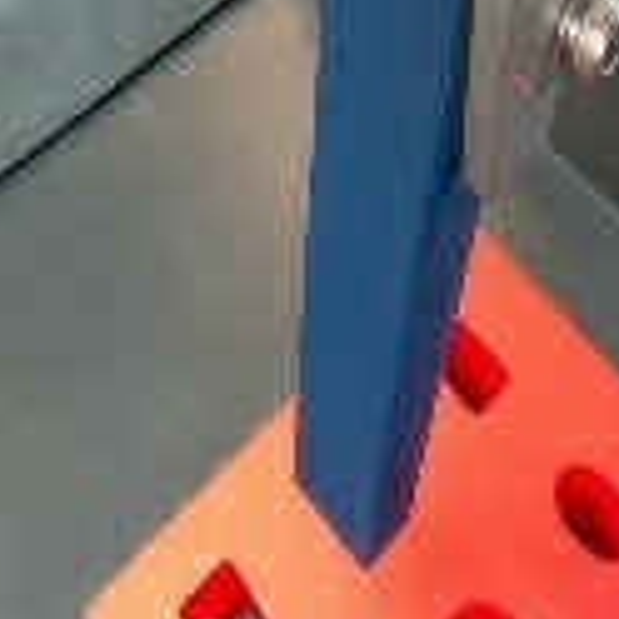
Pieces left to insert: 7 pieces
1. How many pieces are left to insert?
7 pieces
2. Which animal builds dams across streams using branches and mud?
The beaver
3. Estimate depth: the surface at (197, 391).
43.5 cm.
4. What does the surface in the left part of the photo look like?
A plain, smooth grey surface
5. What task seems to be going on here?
The gripper seems to be working over a board with holes, perhaps to put a piece into one or take one out.
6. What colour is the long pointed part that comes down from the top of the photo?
Blue
